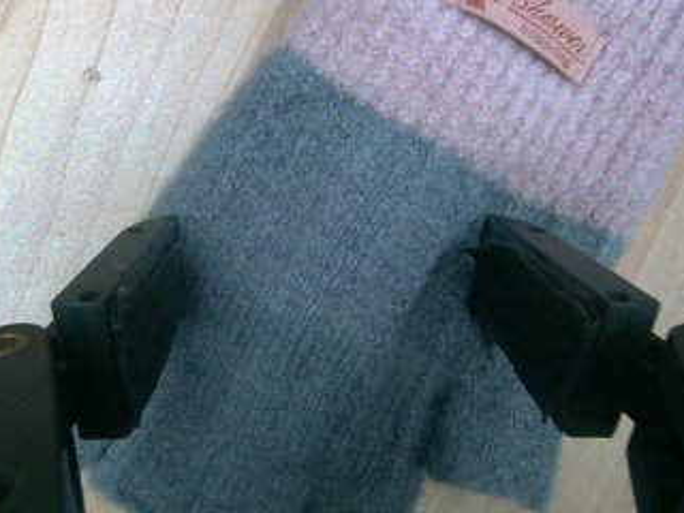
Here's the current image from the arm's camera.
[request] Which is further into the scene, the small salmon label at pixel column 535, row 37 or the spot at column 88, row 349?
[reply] the small salmon label at pixel column 535, row 37
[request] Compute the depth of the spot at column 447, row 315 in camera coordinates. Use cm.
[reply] 10.9 centimetres
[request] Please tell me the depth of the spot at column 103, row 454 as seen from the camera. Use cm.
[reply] 9.3 centimetres
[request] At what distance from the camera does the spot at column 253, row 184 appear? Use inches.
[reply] 4.1 inches
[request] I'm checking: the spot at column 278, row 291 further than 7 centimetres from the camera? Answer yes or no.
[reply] yes
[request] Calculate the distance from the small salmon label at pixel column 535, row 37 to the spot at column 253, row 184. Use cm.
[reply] 7.6 centimetres
